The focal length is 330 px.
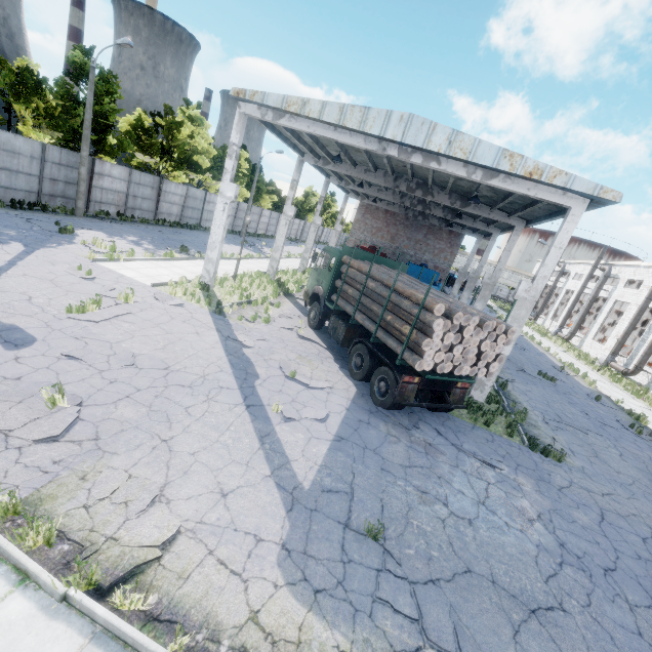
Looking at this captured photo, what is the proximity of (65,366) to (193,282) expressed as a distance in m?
8.68

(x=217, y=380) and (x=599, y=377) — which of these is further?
(x=599, y=377)

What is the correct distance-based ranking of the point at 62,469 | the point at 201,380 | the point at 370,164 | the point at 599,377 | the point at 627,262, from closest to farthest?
the point at 62,469 < the point at 201,380 < the point at 370,164 < the point at 599,377 < the point at 627,262

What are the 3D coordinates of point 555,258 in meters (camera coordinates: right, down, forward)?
(7.98, -2.35, 11.41)

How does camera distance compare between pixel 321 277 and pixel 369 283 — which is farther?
pixel 321 277

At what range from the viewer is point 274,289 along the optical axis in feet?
60.6

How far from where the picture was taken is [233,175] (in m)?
14.2

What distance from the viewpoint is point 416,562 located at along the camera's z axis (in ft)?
17.6

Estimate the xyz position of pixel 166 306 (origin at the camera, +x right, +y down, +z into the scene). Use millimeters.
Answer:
(-5828, -741, 11989)

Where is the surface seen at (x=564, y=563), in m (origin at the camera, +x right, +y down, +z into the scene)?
(4.62, 4.59, 6.37)

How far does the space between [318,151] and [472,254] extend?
1845 cm

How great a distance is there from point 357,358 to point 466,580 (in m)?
6.71

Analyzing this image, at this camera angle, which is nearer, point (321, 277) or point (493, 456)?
point (493, 456)

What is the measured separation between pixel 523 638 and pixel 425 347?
537 cm

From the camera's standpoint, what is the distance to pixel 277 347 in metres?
11.7

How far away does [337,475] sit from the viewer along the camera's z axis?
6645mm

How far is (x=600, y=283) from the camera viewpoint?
39.9 metres

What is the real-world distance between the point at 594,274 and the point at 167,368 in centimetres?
5494

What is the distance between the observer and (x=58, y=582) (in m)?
3.54

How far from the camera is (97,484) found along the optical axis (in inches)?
190

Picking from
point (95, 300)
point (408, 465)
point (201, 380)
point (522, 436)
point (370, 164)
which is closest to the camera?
point (408, 465)

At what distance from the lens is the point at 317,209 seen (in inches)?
1034

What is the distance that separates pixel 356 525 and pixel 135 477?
12.0 ft
